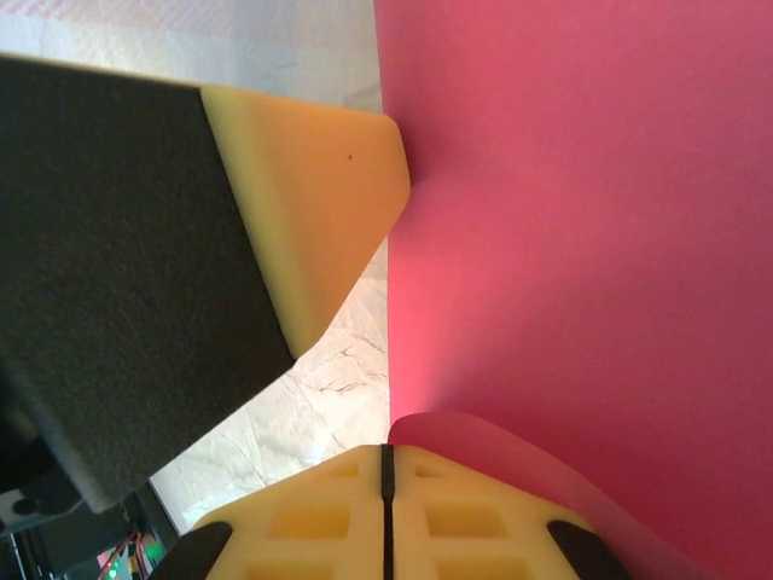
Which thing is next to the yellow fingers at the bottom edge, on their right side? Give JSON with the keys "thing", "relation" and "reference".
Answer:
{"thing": "pinkish-red sheet", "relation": "next to", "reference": "yellow gripper fingers"}
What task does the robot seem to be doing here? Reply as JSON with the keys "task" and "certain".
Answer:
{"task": "handling a pinkish-red sheet with grippers", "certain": false}
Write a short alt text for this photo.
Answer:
Yellow and black gripper parts are seen up close beside a smooth pinkish-red sheet over a pale marbled surface.
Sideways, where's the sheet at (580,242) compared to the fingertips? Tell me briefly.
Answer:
27 millimetres right, roughly.
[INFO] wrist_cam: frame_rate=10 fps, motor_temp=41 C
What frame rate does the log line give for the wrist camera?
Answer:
The log line gives a frame rate of 10 fps.
